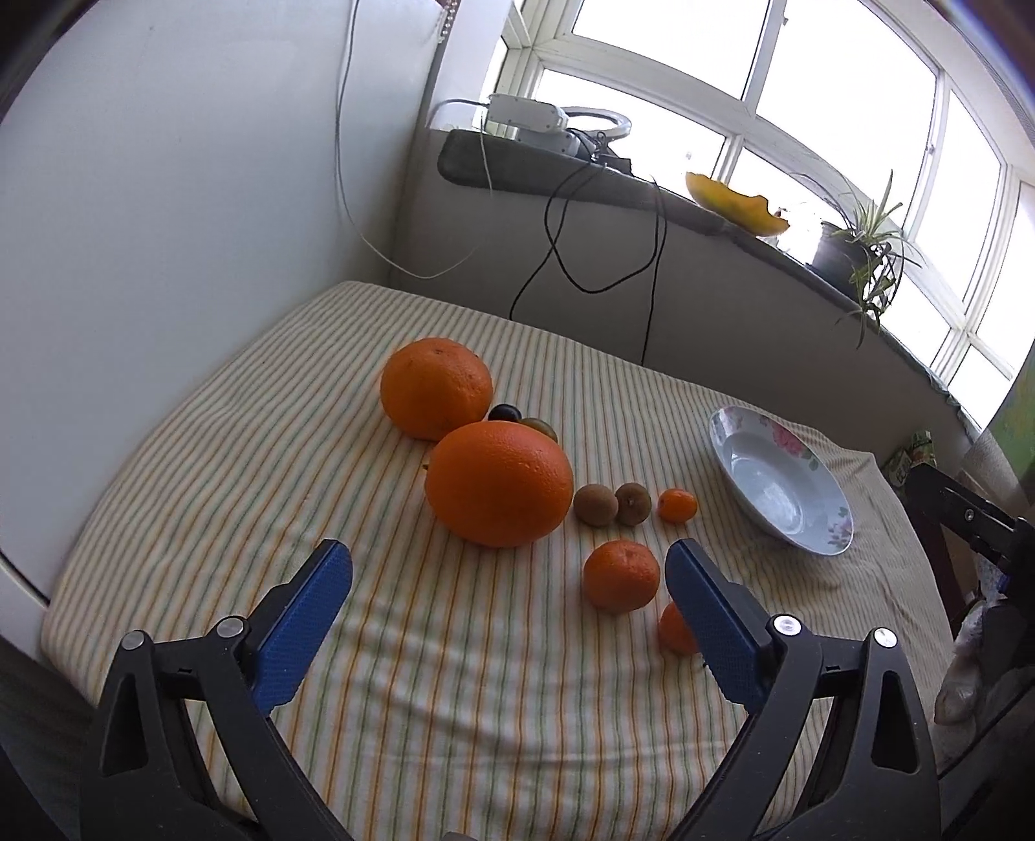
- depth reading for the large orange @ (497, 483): 17.8 cm
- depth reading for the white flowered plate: 30.9 cm
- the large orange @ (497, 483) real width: 7.2 cm
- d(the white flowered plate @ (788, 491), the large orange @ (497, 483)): 30.5 cm
